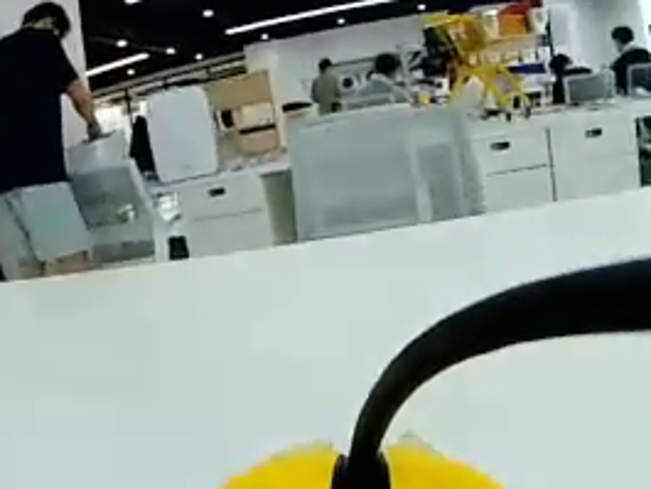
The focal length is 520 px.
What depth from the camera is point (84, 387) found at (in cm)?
43.4

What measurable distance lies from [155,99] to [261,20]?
309.9 centimetres

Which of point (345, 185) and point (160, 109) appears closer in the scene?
point (345, 185)

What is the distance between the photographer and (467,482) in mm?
91

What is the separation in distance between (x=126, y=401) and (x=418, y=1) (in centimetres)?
515.8

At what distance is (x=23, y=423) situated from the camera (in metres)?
0.375

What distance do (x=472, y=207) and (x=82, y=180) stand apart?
184.6 centimetres

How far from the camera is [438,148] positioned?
1.219 meters

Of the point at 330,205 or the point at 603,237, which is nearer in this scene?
the point at 603,237

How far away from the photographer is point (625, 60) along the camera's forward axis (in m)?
3.770

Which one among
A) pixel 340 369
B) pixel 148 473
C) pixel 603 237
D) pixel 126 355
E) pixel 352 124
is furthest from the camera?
pixel 352 124

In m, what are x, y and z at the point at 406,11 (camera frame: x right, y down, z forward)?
(0.797, -2.325, 4.771)

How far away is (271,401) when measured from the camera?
0.369m

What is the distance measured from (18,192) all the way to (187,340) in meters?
1.780

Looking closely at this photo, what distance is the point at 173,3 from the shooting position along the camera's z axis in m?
4.805

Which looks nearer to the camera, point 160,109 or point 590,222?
point 590,222

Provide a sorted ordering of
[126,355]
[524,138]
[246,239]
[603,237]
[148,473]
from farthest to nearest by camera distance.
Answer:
[246,239]
[524,138]
[603,237]
[126,355]
[148,473]

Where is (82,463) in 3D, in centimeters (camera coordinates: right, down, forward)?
(-17.2, 15.7, 31.5)

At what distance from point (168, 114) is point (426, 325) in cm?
198.5

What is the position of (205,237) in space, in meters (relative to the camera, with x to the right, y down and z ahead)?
(-0.521, -0.027, 2.213)

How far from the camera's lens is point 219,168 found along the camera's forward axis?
91.31 inches

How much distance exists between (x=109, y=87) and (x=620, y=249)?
211.54 inches

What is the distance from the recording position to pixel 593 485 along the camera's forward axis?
0.710 feet
